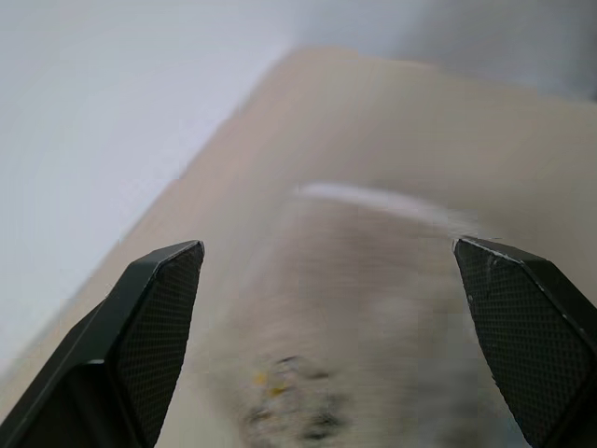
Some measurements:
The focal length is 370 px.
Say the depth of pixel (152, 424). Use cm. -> Around 6.8 cm.
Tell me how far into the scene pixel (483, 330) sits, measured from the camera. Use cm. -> It's about 8.7 cm away.
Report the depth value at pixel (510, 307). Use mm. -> I'd estimate 77 mm.
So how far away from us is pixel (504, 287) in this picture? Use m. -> It's 0.079 m away.
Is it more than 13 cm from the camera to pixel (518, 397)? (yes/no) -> No.
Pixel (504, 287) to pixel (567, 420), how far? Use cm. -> Just about 2.6 cm.
